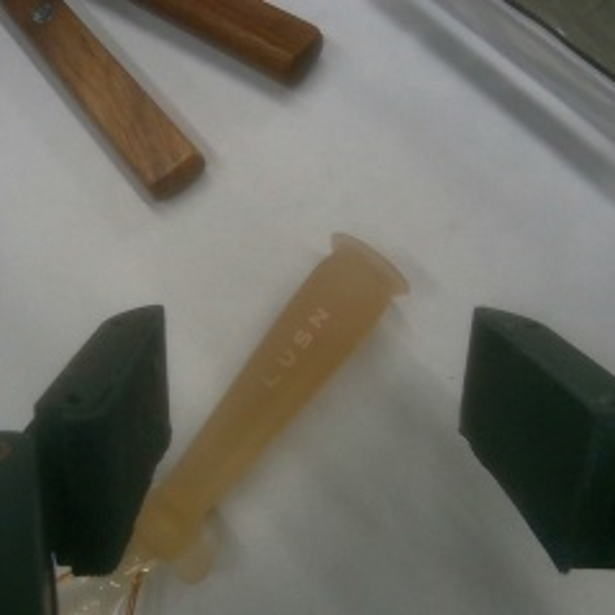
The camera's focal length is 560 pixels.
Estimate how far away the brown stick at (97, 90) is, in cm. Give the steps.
True size: about 1.4 cm
Edge pixels: (81, 103), (123, 70)
Apparent size = sqrt((123 - 81)^2 + (103 - 70)^2) = 53 px
Depth = focal length * true size / apparent size = 560 * 1.4 / 53 = 14.8 cm
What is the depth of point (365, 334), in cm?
11.8
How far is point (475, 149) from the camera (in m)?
0.14
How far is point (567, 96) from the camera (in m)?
0.14
